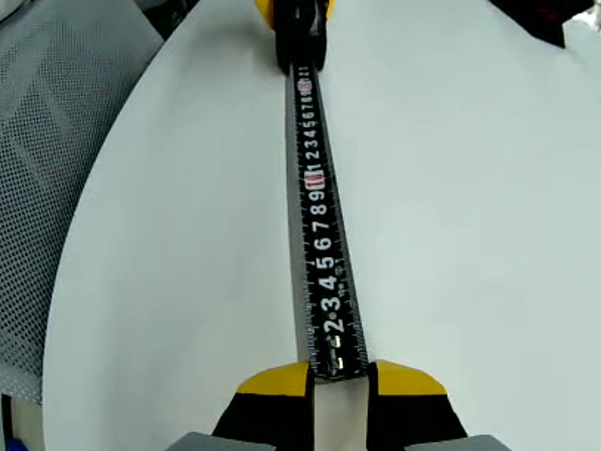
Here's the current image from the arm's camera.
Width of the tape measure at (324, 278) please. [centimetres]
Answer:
2.8 centimetres, roughly.
